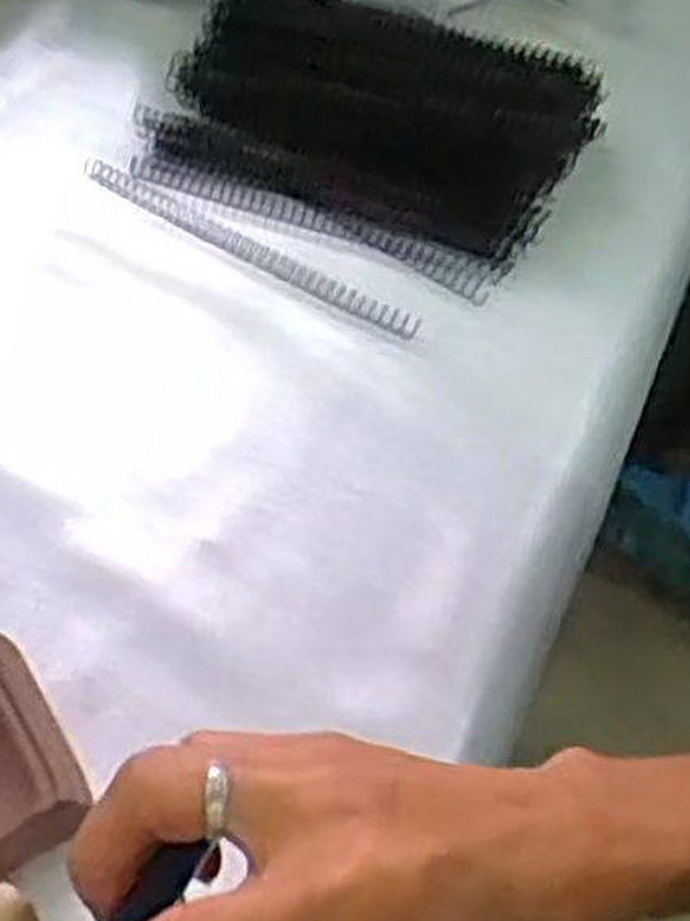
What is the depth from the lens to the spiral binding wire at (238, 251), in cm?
66.4
